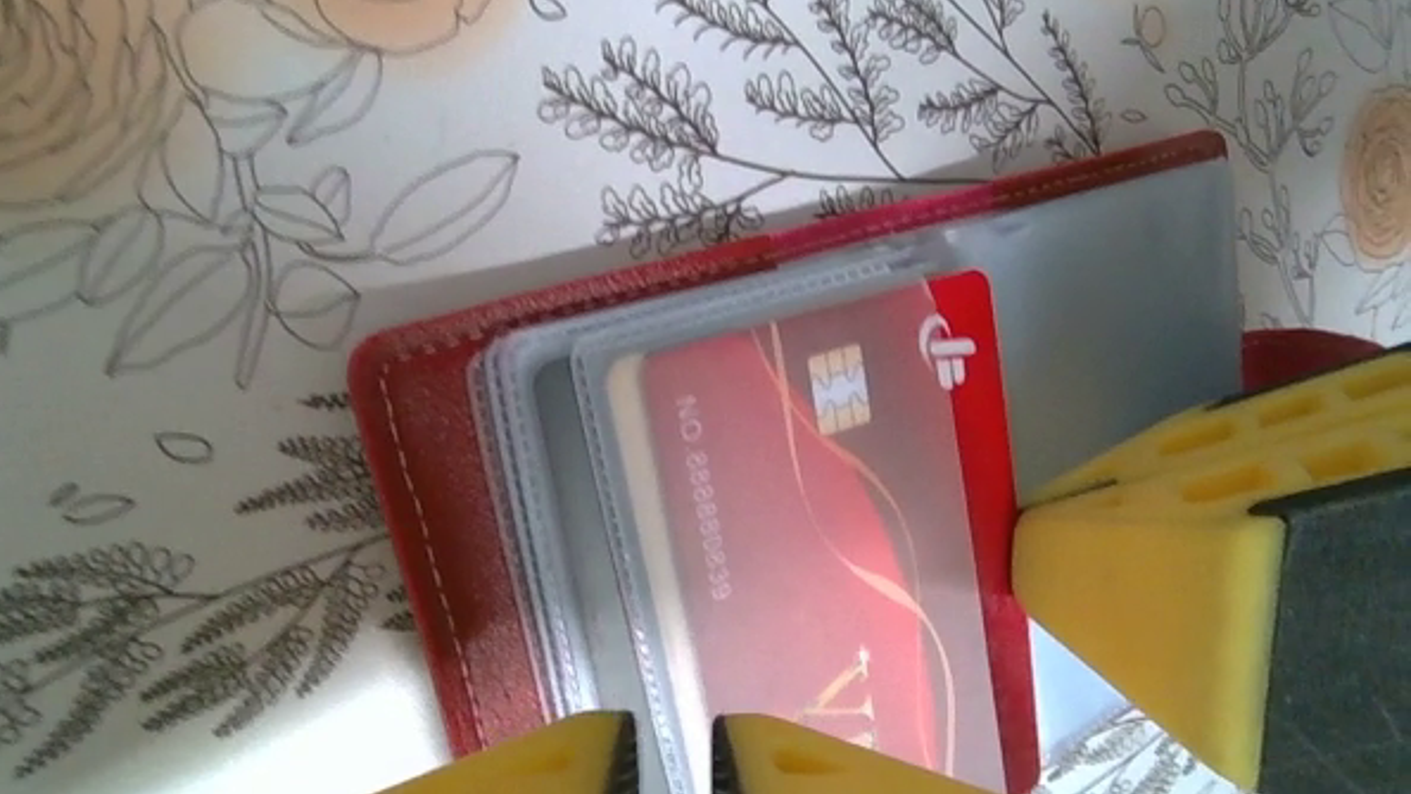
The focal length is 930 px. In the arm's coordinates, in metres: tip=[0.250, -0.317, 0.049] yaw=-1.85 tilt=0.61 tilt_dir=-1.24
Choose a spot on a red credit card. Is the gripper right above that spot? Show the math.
Red credit card: at (811, 538)
Where the gripper would land: (581, 676)
Offset right in the image ≈ 0.032 m
Offset up in the image ≈ 0.014 m
Image right, in the arm's axes = (cos(yaw), sin(yaw)) = (cos(-1.85), sin(-1.85)) = (-0.276, -0.961)
Image up, in the arm's axes = (-sin(yaw), cos(yaw)) = (0.961, -0.276)
Move = offset right * image right + offset up * image up = 0.032 * (-0.276, -0.961) + 0.014 * (0.961, -0.276) = (0.005, -0.035) m
Goal = tip + move = (0.250, -0.317) + (0.005, -0.035) = (0.255, -0.352) m
Length of the move = sqrt(0.005^2 + (-0.035)^2) = 0.035 m
Lined up (within 0.02 m)? 0.035 >= 0.02, so no
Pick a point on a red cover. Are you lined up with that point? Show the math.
Red cover: at (409, 391)
Where the gripper would land: (581, 676)
Offset right in the image ≈ -0.019 m
Offset up in the image ≈ 0.036 m
Image right, in the arm's axes = (cos(yaw), sin(yaw)) = (cos(-1.85), sin(-1.85)) = (-0.276, -0.961)
Image up, in the arm's axes = (-sin(yaw), cos(yaw)) = (0.961, -0.276)
Move = offset right * image right + offset up * image up = -0.019 * (-0.276, -0.961) + 0.036 * (0.961, -0.276) = (0.040, 0.008) m
Goal = tip + move = (0.250, -0.317) + (0.040, 0.008) = (0.290, -0.309) m
Length of the move = sqrt(0.040^2 + 0.008^2) = 0.041 m
Lined up (within 0.02 m)? 0.041 >= 0.02, so no
